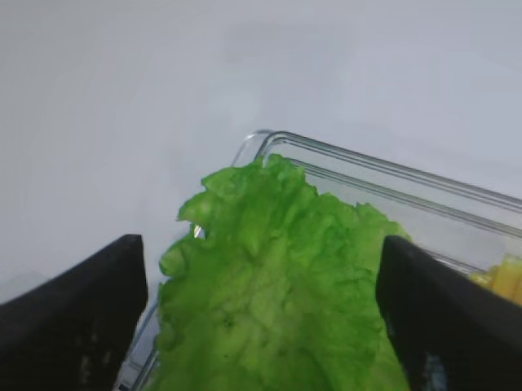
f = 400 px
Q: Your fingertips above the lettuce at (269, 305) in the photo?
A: Yes.
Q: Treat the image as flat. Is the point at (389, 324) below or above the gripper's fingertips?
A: Below.
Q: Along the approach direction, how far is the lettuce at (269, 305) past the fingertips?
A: Approx. 0.028 meters.
